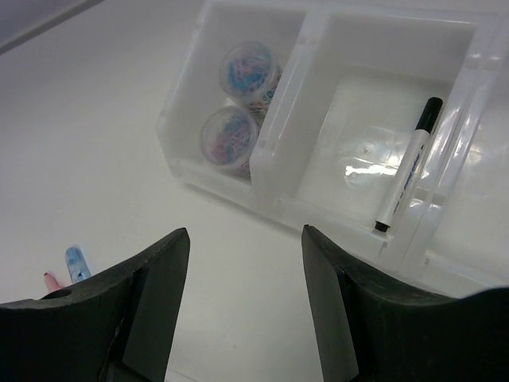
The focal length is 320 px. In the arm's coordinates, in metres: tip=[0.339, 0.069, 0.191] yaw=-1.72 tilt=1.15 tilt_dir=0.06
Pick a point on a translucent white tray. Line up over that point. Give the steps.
Translucent white tray: pixel (364, 67)
Where the gripper would land: (324, 249)
Offset right in the picture ~ 0.054 m
Offset up in the picture ~ 0.162 m
Picture right, in the arm's axes = (cos(yaw), sin(yaw)) = (cos(-1.72), sin(-1.72)) = (-0.149, -0.989)
Picture up, in the arm's axes = (-sin(yaw), cos(yaw)) = (0.989, -0.149)
Move = offset right * picture right + offset up * picture up = 0.054 * (-0.149, -0.989) + 0.162 * (0.989, -0.149) = (0.152, -0.078) m
Goal = tip + move = (0.339, 0.069) + (0.152, -0.078) = (0.491, -0.009) m
Distance to move = sqrt(0.152**2 + (-0.078)**2) = 0.171 m
Lined up before moving (within 0.02 m)? 0.171 >= 0.02, so no
